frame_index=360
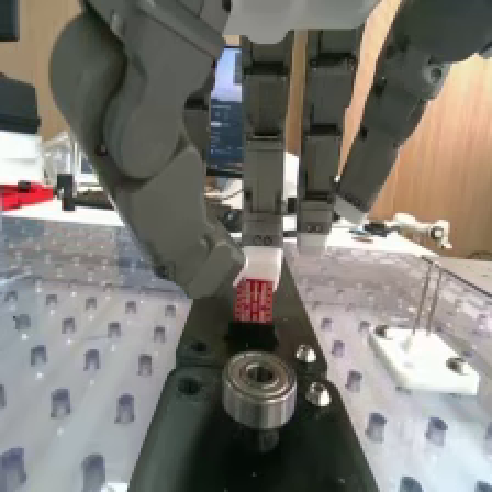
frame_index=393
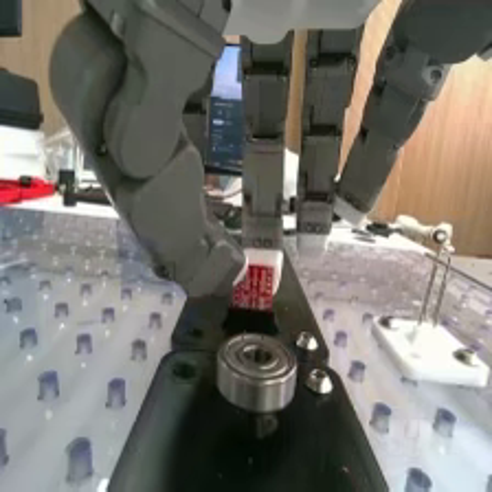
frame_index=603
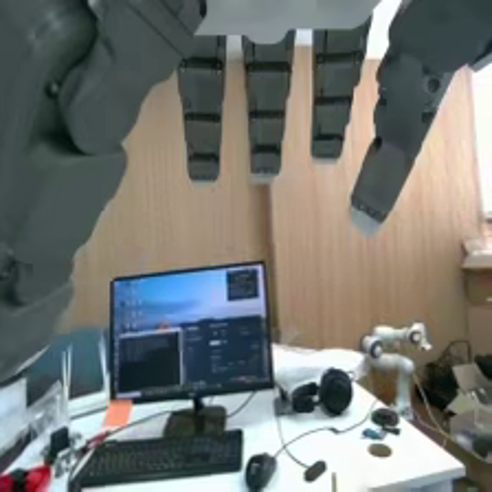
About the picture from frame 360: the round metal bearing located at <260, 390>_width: 22 mm
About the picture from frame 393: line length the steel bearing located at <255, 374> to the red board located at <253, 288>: 66 mm
